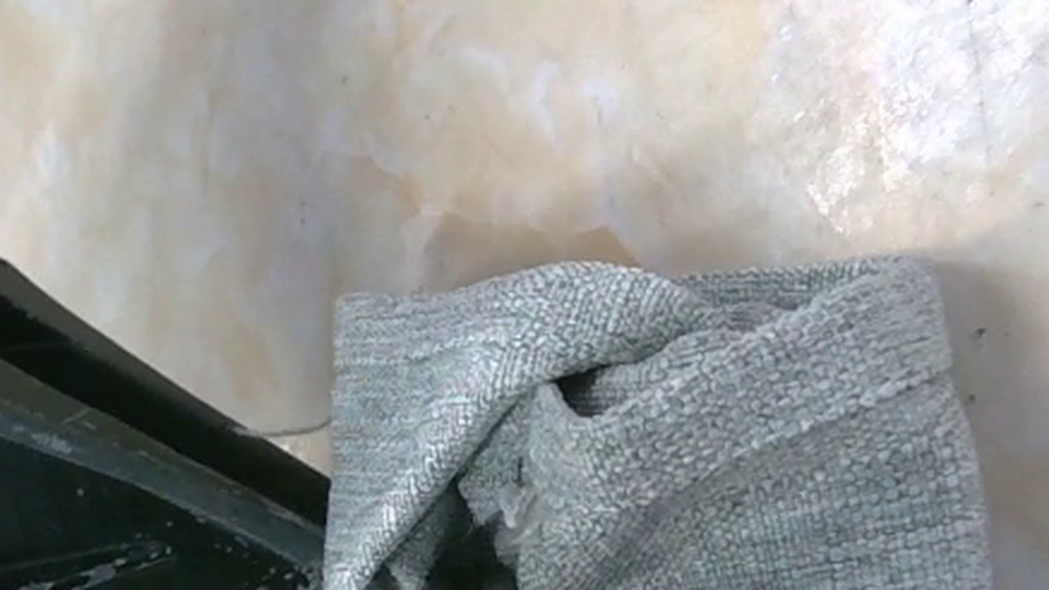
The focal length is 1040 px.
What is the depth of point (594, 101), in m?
0.137
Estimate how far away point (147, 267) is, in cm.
22.7
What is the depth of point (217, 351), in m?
0.210
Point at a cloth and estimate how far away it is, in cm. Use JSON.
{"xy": [690, 432], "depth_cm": 10.8}
